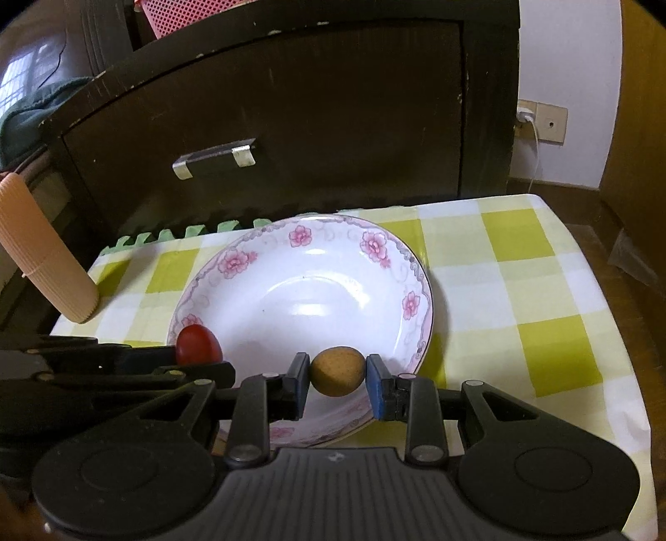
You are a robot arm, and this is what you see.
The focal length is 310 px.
If I'm looking through this camera, how far away is the small tan-brown round fruit at (337, 371)?
A. 2.1 cm
B. 3.9 cm
C. 13.2 cm
D. 7.2 cm
C
How far away does the tomato at (198, 344) sit from the point where this was shot?
A. 70.4 cm
B. 34.2 cm
C. 16.6 cm
C
Now find how far pixel (306, 58) is from the small tan-brown round fruit at (337, 371).
A. 94.7 cm
B. 58.7 cm
C. 36.4 cm
D. 22.6 cm
D
Looking from the camera, how much further away is pixel (378, 181) than pixel (484, 414)?
A. 40.9 cm
B. 5.1 cm
C. 20.5 cm
D. 10.2 cm
C
Find the depth of pixel (151, 341).
A. 24.2 cm
B. 48.5 cm
A
